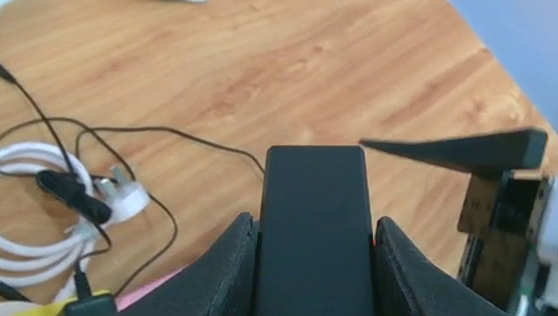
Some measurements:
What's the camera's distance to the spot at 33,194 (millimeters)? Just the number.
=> 449
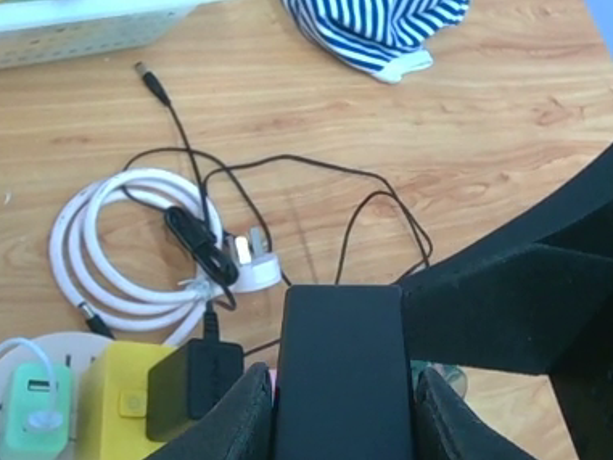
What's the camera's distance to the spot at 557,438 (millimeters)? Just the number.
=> 537
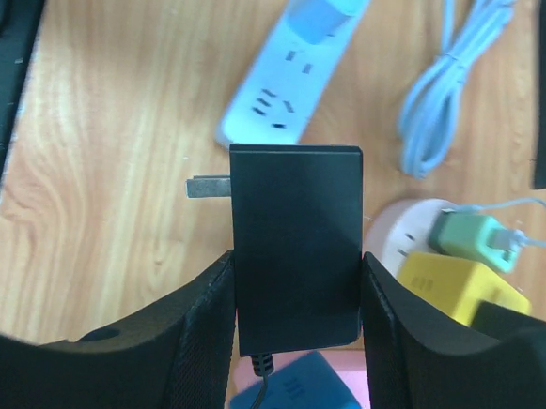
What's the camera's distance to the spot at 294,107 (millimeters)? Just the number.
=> 244
